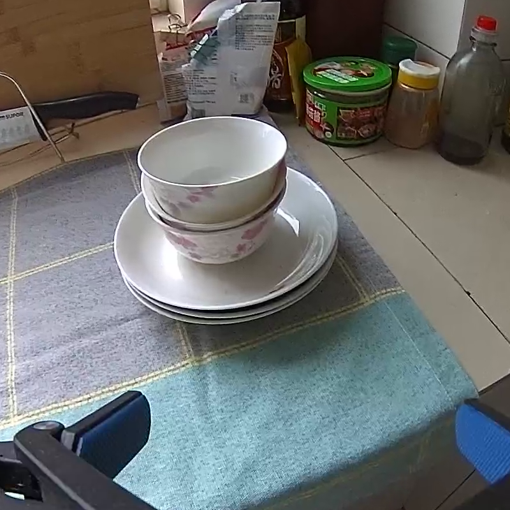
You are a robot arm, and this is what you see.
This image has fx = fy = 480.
[request] I'm wondering whether the green can at (x=347, y=88) is less wide than 2.1 inches.
[A] Yes
[B] No
[reply] B
[request] Farther one, the top plate at (x=301, y=241) or the green can at (x=347, y=88)?
[A] the green can
[B] the top plate
[reply] A
